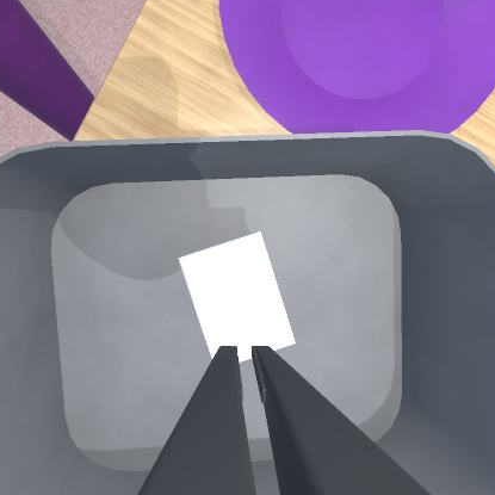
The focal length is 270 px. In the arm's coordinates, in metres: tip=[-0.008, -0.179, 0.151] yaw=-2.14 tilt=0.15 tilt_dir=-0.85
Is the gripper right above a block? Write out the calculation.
Block: pixel (236, 296)
Spot straight below the gripper: (231, 313)
Offset right in the image ≈ 0.004 m
Offset up in the image ≈ 0.009 m
Image right, in the arm's axes = (cos(yaw), sin(yaw)) = (cos(-2.14), sin(-2.14)) = (-0.539, -0.842)
Image up, in the arm's axes = (-sin(yaw), cos(yaw)) = (0.842, -0.539)
Move = offset right × image right + offset up × image up = 0.004 × (-0.539, -0.842) + 0.009 × (0.842, -0.539) = (0.005, -0.008) m
Goal = tip + move = (-0.008, -0.179) + (0.005, -0.008) = (-0.003, -0.187) m
Length of the move = √(0.005² + (-0.008)²) = 0.009 m
Lined up (within 0.02 m)? 0.009 < 0.02, so yes
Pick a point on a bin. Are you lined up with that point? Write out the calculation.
Bin: pixel (131, 345)
Spot straight below the gripper: (231, 313)
Offset right in the image ≈ -0.066 m
Offset up in the image ≈ -0.032 m
Image right, in the arm's axes = (cos(yaw), sin(yaw)) = (cos(-2.14), sin(-2.14)) = (-0.539, -0.842)
Image up, in the arm's axes = (-sin(yaw), cos(yaw)) = (0.842, -0.539)
Move = offset right × image right + offset up × image up = -0.066 × (-0.539, -0.842) + (-0.032) × (0.842, -0.539) = (0.009, 0.073) m
Goal = tip + move = (-0.008, -0.179) + (0.009, 0.073) = (0.001, -0.106) m
Length of the move = √(0.009² + 0.073²) = 0.074 m
Lined up (within 0.02 m)? 0.074 ≥ 0.02, so no
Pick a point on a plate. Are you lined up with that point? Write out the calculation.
Plate: pixel (370, 44)
Spot straight below the gripper: (231, 313)
Offset right in the image ≈ 0.097 m
Offset up in the image ≈ 0.173 m
Image right, in the arm's axes = (cos(yaw), sin(yaw)) = (cos(-2.14), sin(-2.14)) = (-0.539, -0.842)
Image up, in the arm's axes = (-sin(yaw), cos(yaw)) = (0.842, -0.539)
Move = offset right × image right + offset up × image up = 0.097 × (-0.539, -0.842) + 0.173 × (0.842, -0.539) = (0.093, -0.175) m
Goal = tip + move = (-0.008, -0.179) + (0.093, -0.175) = (0.085, -0.354) m
Length of the move = √(0.093² + (-0.175)²) = 0.198 m
Lined up (within 0.02 m)? 0.198 ≥ 0.02, so no
